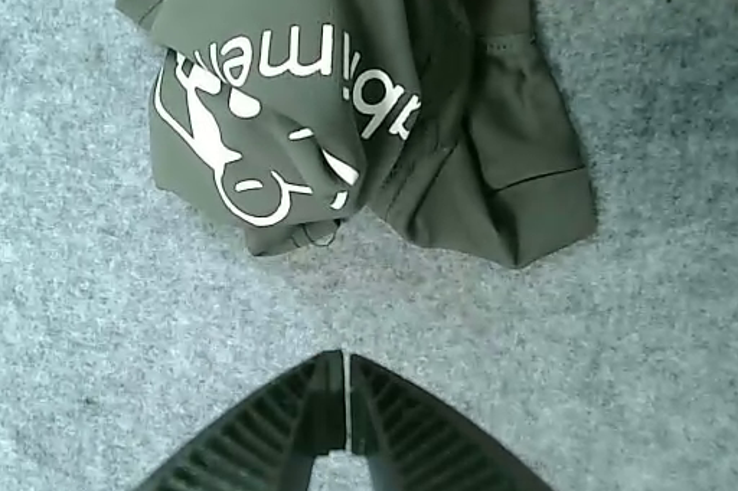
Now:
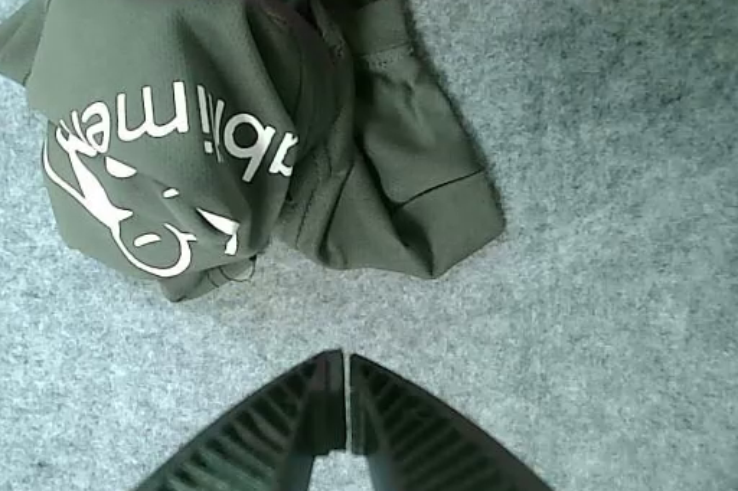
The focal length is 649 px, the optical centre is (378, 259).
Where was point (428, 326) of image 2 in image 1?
[501, 316]
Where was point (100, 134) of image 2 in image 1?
[238, 68]
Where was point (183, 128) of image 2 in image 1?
[326, 71]
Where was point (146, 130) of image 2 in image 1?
[289, 68]
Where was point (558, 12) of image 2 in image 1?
[685, 20]
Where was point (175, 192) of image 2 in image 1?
[308, 132]
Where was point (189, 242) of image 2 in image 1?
[291, 193]
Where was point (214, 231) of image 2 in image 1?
[334, 178]
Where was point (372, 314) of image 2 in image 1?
[446, 297]
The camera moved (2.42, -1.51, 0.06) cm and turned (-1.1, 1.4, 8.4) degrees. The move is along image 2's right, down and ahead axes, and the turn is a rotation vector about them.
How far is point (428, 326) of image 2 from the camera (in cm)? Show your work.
Match in image 1: (501, 316)
Lens distortion: small
With the camera's turn undone = (501, 316) rotated by (1.1, -1.4, -8.4) degrees = (491, 286)
Parallax in x = 491 − 428 = 63 px
Pixels from centre = 491 − 378 = 113 px
Depth = (focal length × move right − pixels from centre × move ahead) ÷ parallax = (649 × 2.42 − 113 × 0.06) ÷ 63 = (1570.58 − 6.78) ÷ 63 = 1563.8 ÷ 63 = 24.8 cm
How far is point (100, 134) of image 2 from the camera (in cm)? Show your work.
Match in image 1: (238, 68)
Lens distortion: small
With the camera's turn undone = (238, 68) rotated by (1.1, -1.4, -8.4) degrees = (193, 77)
Parallax in x = 193 − 100 = 93 px
Pixels from centre = 193 − 378 = -185 px
Depth = (focal length × move right − pixels from centre × move ahead) ÷ parallax = (649 × 2.42 − (-185) × 0.06) ÷ 93 = (1570.58 − (-11.1)) ÷ 93 = 1581.68 ÷ 93 = 17.0 cm
